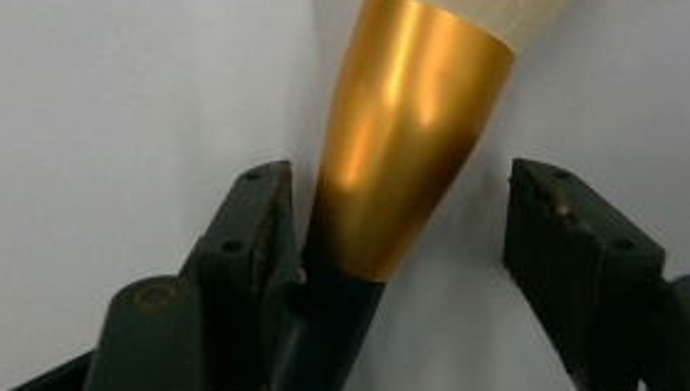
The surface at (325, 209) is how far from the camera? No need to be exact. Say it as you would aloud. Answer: Nine centimetres.
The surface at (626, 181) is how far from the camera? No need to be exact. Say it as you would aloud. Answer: Twelve centimetres.
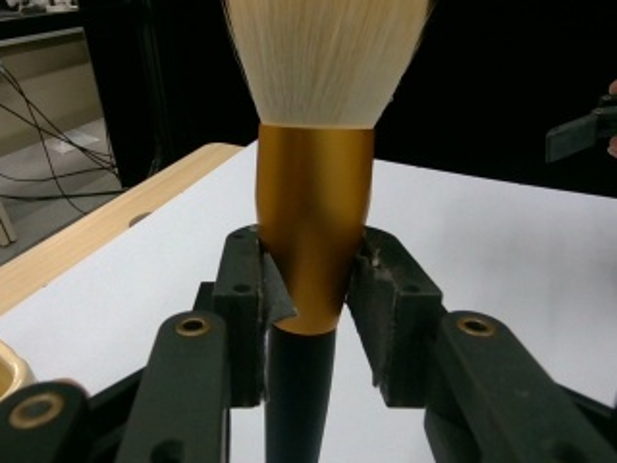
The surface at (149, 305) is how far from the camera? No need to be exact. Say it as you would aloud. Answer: Thirty-five centimetres.
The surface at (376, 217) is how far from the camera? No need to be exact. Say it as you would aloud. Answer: Forty-eight centimetres.
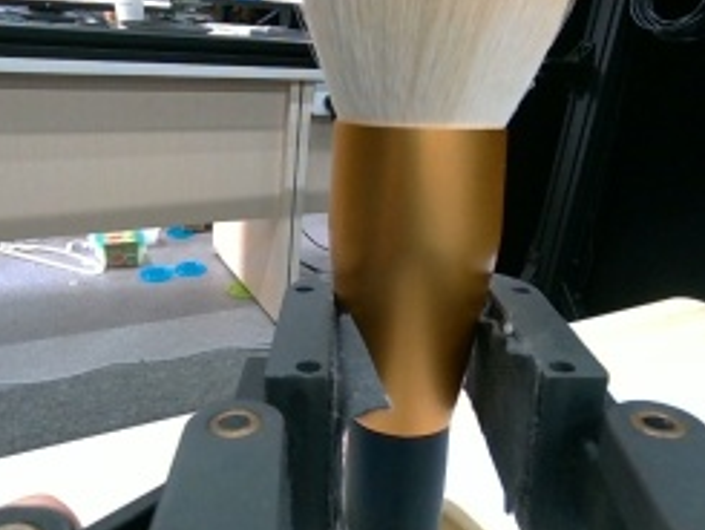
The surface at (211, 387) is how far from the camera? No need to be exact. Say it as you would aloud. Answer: One hundred fifty-three centimetres.
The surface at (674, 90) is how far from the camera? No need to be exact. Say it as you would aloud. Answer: One hundred fifteen centimetres.
